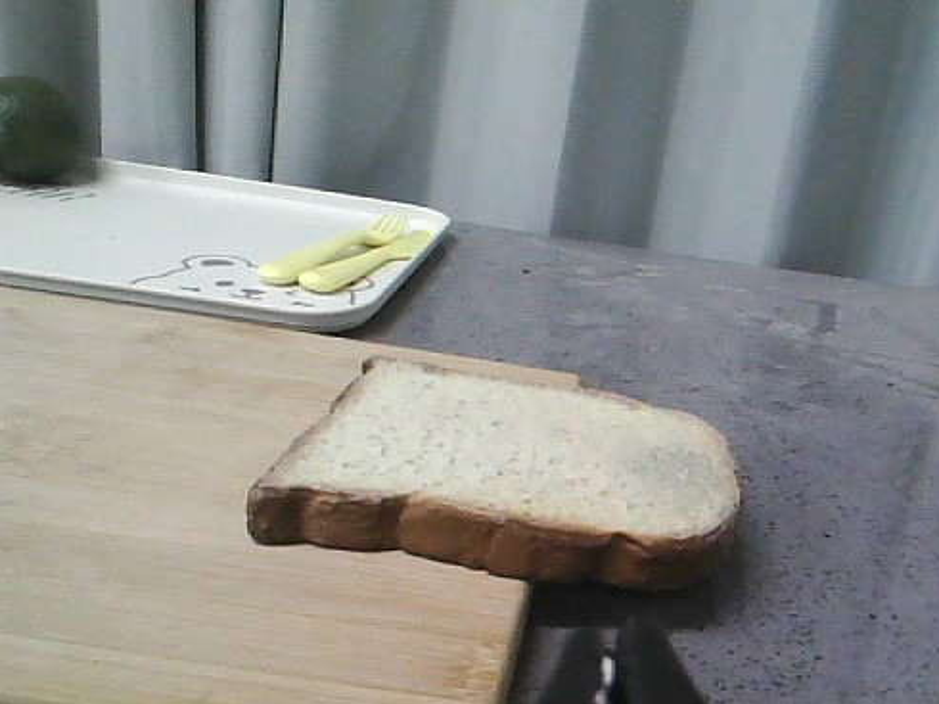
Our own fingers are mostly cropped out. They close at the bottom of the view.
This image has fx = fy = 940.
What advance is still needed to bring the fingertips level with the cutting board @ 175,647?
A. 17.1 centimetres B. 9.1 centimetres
B. 9.1 centimetres
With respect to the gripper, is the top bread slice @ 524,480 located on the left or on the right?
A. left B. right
A. left
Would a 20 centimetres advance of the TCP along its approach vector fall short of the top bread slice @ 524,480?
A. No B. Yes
A. No
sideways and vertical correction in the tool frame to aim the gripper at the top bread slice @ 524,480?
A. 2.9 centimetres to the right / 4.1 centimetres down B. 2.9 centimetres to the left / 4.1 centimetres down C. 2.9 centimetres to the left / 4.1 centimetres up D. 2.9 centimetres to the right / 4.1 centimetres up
B. 2.9 centimetres to the left / 4.1 centimetres down
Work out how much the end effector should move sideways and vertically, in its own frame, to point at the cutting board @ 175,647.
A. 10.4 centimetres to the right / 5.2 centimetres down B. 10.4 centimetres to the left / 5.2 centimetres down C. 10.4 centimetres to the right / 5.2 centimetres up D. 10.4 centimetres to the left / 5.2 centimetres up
B. 10.4 centimetres to the left / 5.2 centimetres down
